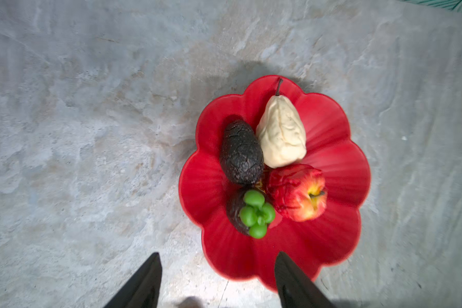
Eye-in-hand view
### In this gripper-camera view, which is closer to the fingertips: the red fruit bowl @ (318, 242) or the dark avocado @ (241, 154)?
the dark avocado

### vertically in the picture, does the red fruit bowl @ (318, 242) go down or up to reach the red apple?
up

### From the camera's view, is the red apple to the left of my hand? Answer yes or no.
no

